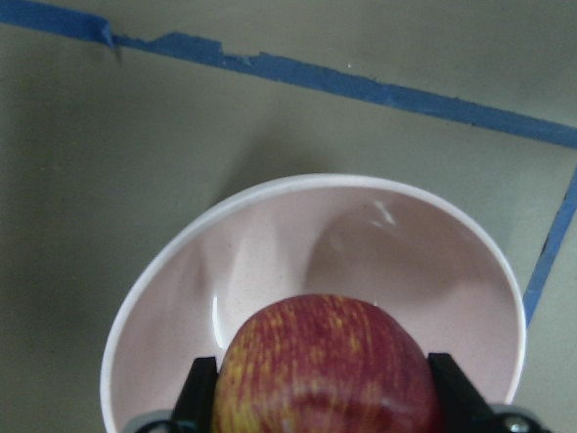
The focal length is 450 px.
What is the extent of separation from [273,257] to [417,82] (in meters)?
0.10

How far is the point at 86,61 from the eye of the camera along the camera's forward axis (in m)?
0.18

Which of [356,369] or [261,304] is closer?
[356,369]

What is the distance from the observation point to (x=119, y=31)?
0.575 ft

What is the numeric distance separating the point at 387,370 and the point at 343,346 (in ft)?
0.04

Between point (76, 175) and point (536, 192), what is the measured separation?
0.716ft

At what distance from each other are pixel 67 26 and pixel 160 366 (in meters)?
0.14

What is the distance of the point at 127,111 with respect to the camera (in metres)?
0.18

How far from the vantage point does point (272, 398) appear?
110 mm

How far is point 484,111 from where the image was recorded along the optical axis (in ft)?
0.69

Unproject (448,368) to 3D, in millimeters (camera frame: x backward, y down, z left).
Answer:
(-140, 47, -49)

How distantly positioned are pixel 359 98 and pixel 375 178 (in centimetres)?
3.6

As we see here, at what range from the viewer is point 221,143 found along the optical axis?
195mm

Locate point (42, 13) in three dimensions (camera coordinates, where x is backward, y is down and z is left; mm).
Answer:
(-169, -77, 93)

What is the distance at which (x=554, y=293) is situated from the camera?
0.826 ft

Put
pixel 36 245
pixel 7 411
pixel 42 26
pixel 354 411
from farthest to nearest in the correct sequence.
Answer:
pixel 7 411 → pixel 36 245 → pixel 42 26 → pixel 354 411

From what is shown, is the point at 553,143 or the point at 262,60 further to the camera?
the point at 553,143

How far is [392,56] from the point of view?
19.6 cm

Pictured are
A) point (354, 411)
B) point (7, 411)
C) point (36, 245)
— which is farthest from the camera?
point (7, 411)

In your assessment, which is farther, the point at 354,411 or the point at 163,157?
the point at 163,157

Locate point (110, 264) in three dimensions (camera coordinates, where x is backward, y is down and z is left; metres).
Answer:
(-0.204, 0.022, 0.080)

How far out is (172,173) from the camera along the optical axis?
0.642 feet

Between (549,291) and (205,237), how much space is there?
19.2 centimetres
